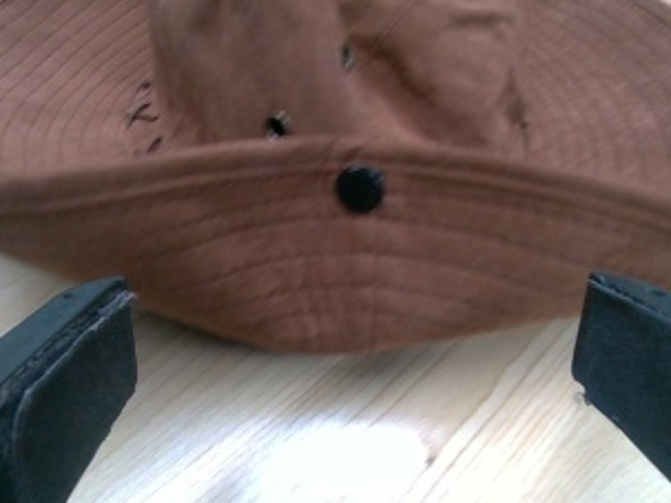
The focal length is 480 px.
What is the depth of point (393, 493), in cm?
13.8
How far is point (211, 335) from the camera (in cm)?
17.2
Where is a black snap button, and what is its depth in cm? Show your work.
Pixel: (359, 182)
Endpoints: (337, 189), (382, 189)
Size in pixels = 382 - 337 = 45 px
Physical size ~ 1.1 cm
Distance = focal length * physical size / size in pixels = 480 * 1.1 / 45 = 11.7 cm
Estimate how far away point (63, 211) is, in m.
0.12
